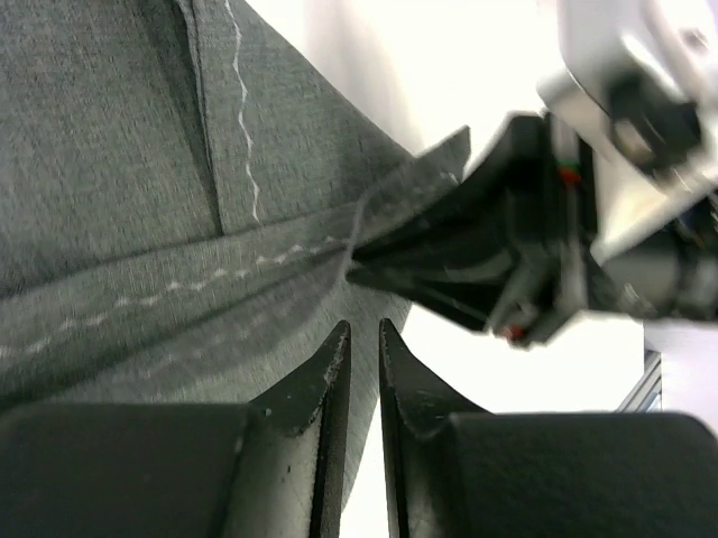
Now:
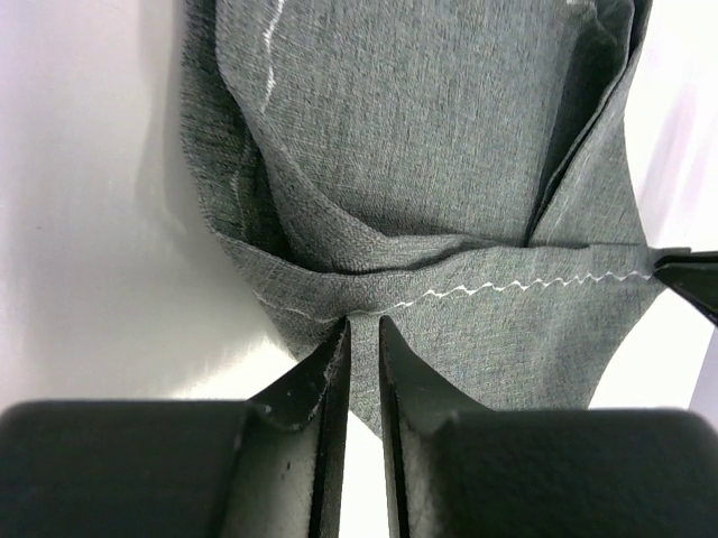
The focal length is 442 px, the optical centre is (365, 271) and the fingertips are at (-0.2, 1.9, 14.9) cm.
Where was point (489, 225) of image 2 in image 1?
[146, 238]
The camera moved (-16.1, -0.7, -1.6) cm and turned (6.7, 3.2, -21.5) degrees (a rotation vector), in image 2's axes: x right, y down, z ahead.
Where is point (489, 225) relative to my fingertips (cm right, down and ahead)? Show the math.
In image 1: (146, 238)
Lens distortion: small
With the camera's turn undone = (146, 238) rotated by (-6.7, -3.2, 21.5) degrees = (136, 205)
Disparity in x = 136 - 489 = -353 px
Pixels from centre = 136 - 365 = -229 px
Depth = (focal length * move right - pixels from centre * move ahead) / disparity = (442 * (-16.1) - (-229) * (-1.6)) / (-353) = (-7116.2 - 366.4) / (-353) = -7482.6 / (-353) = 21.2 cm
Right of the camera = (x - centre x) * depth / focal length = (489 - 365) * 21.2 / 442 = 5.9 cm
Down from the camera = (y - centre y) * depth / focal length = (225 - 271) * 21.2 / 442 = -2.2 cm
From the fingertips = (right, down, depth) - fingertips = (5.9, -2.2, 21.2) - (-0.2, 1.9, 14.9) = (6.1, -4.1, 6.3) cm
Between the fingers? no
